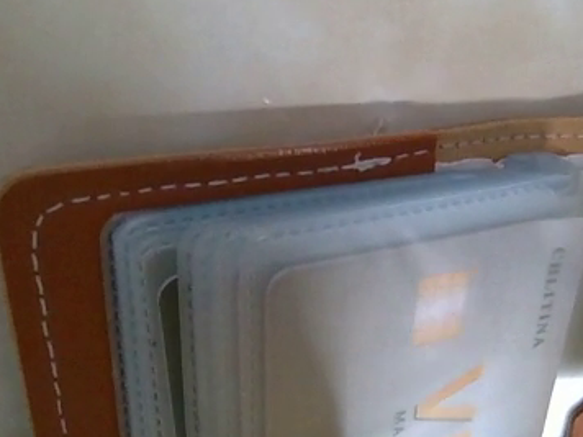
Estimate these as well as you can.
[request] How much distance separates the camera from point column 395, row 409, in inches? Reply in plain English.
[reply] The distance from the camera to point column 395, row 409 is 3.6 in.
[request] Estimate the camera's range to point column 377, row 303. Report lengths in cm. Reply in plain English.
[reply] The camera sees point column 377, row 303 at a depth of 8.4 cm.
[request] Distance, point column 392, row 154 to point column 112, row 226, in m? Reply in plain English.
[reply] Point column 392, row 154 and point column 112, row 226 sit about 0.038 m from each other.
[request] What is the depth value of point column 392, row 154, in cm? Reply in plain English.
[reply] The distance between the lens and point column 392, row 154 is 8.8 cm.
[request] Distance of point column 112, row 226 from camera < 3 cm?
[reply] No.
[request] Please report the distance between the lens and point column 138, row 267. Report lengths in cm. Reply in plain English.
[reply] Point column 138, row 267 has a depth from the camera of 7.6 cm.
